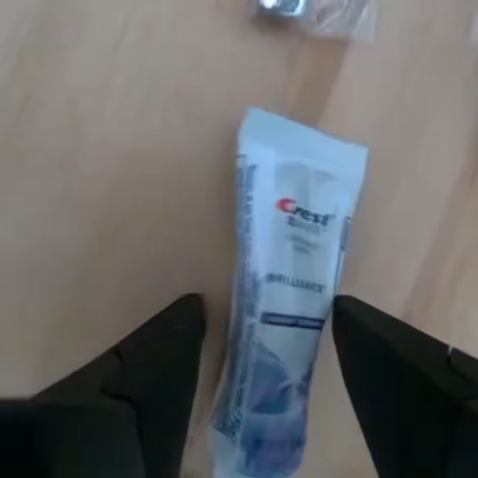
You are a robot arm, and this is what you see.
- What's the range from the camera to the small white-and-blue toothpaste tube near x=286, y=332?
A: 21 mm
B: 43 mm
C: 10 mm
D: 89 mm
- D
- Tell me the sideways distance I'd have to cover to line up with the small white-and-blue toothpaste tube near x=286, y=332. (Unit: millimetres)
- right: 2 mm
